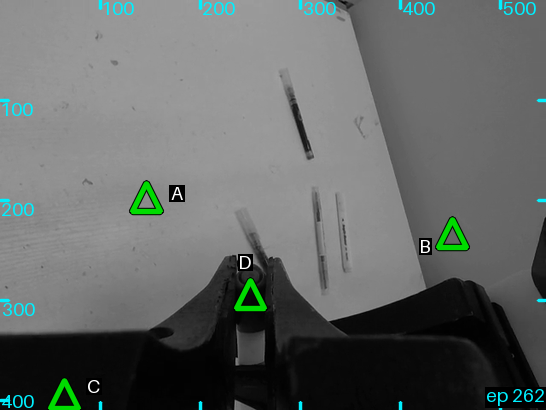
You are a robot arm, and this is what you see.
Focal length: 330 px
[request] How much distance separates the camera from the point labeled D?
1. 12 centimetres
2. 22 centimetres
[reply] 1
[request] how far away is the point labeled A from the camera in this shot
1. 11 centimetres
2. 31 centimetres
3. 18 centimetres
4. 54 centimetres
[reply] 2
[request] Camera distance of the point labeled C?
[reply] 3 centimetres
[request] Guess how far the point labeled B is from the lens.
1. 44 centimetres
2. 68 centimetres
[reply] 2
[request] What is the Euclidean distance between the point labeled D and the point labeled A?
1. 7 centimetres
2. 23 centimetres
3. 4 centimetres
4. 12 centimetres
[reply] 2
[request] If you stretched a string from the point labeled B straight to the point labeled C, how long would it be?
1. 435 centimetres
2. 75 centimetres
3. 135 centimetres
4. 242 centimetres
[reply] 2
